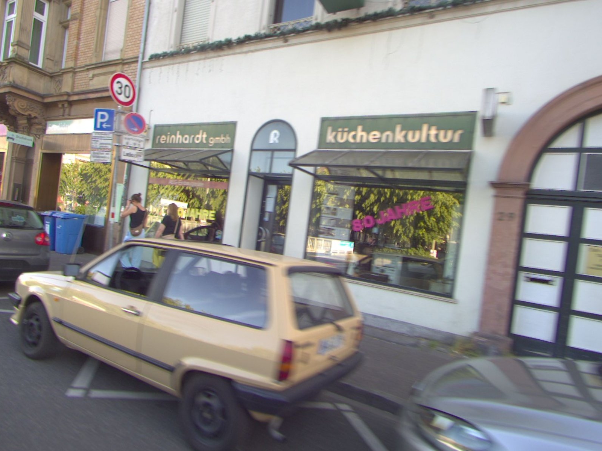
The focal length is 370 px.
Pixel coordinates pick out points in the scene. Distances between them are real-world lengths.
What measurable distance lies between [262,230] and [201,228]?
324 centimetres

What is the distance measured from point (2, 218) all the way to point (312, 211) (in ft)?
19.6

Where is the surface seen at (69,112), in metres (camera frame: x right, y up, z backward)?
(-7.17, 3.35, -11.27)

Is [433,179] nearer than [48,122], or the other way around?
[433,179]

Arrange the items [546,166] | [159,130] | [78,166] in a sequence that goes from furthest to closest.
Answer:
1. [78,166]
2. [159,130]
3. [546,166]

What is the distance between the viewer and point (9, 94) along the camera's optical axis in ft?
36.5

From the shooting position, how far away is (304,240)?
718cm

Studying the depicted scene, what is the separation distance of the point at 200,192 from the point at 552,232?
8.39 metres

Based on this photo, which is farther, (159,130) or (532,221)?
(159,130)

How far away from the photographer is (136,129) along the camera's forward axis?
7.08m

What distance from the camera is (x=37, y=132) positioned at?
12.0 metres

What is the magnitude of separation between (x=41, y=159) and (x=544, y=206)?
13622 millimetres

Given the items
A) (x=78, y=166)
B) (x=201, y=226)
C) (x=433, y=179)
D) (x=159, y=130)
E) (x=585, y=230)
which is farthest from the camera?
(x=78, y=166)

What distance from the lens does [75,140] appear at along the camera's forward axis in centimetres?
1096

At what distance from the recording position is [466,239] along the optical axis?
5869 mm

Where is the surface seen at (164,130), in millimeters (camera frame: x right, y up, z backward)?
(-3409, 2274, -9220)

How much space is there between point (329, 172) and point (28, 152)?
11933 millimetres

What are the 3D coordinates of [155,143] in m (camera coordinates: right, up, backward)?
(-3.70, 2.01, -9.35)

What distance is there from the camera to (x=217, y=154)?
304 inches

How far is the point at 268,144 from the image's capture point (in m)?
8.42

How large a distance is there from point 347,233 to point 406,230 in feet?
16.8

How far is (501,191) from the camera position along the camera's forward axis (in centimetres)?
566

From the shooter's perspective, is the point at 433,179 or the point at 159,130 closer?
the point at 433,179
